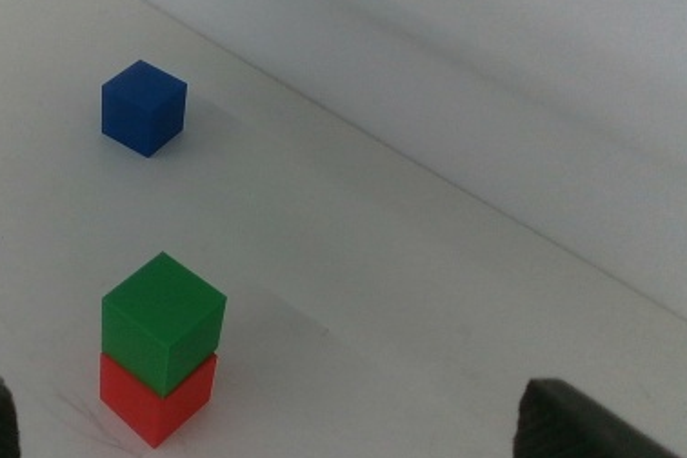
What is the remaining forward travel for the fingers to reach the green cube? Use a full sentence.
The approach depth from the fingertips to the green cube is about 30.4 cm.
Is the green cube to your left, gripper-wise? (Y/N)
Y
